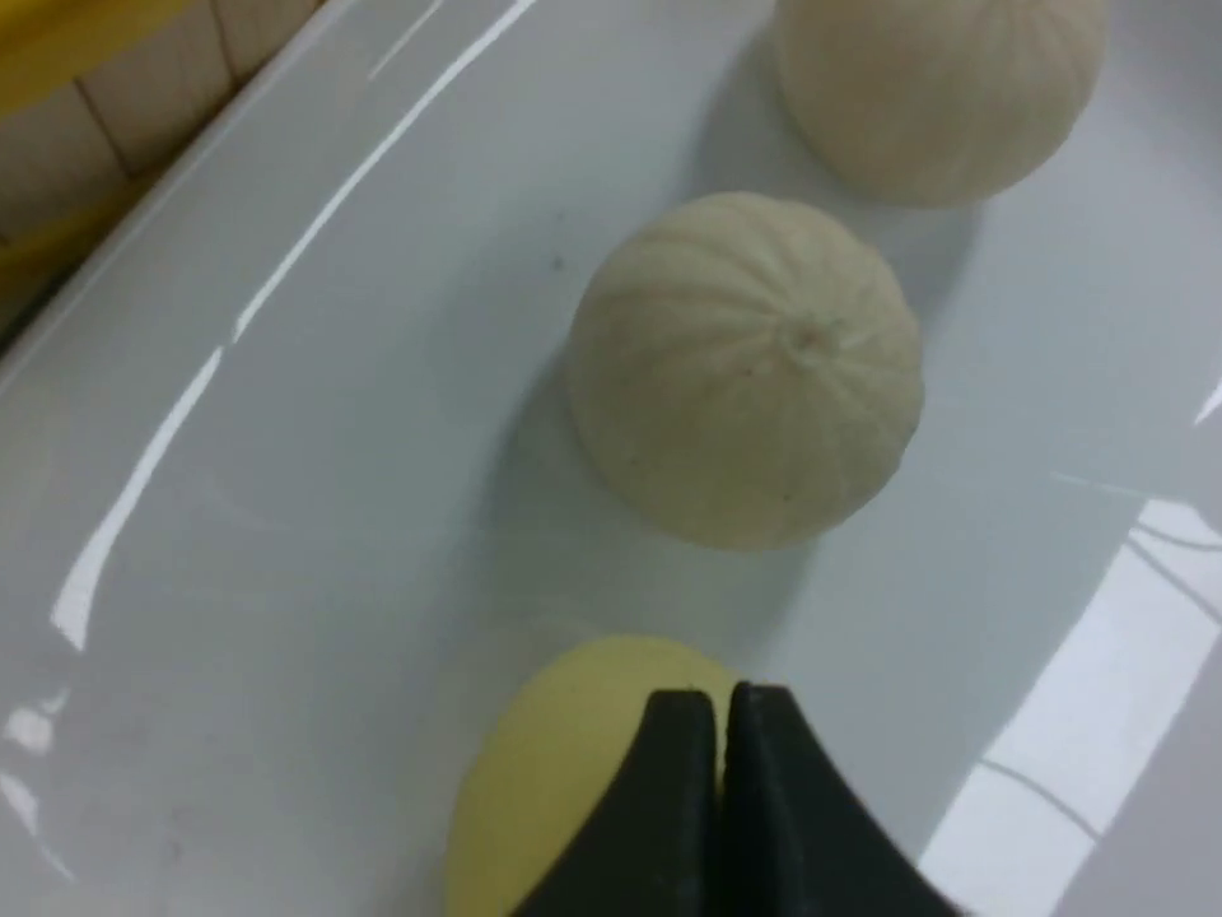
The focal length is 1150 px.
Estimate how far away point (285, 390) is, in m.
0.17
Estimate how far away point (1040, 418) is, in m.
0.20
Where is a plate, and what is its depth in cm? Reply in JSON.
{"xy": [250, 536], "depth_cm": 16.2}
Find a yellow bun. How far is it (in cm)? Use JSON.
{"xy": [544, 768], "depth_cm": 14.5}
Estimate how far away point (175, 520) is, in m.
0.16
